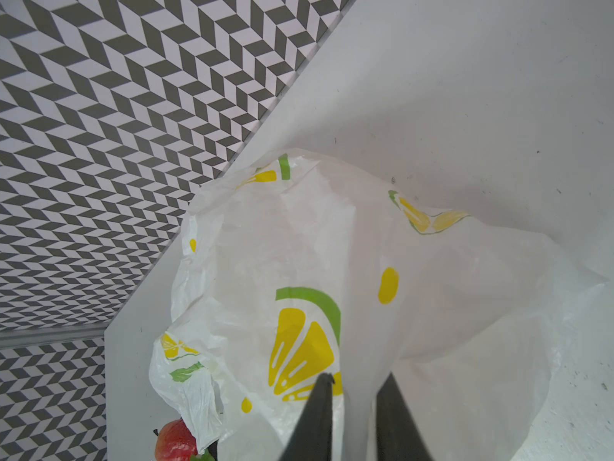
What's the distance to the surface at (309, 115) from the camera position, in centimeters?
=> Around 36.1 centimeters.
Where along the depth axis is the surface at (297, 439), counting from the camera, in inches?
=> Around 2.4 inches.
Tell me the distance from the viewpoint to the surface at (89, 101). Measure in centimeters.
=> Around 36.3 centimeters.
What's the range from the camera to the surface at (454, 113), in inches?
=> Around 9.1 inches.
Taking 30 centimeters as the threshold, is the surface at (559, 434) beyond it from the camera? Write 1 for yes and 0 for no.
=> 0
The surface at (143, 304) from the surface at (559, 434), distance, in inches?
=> Around 27.6 inches.
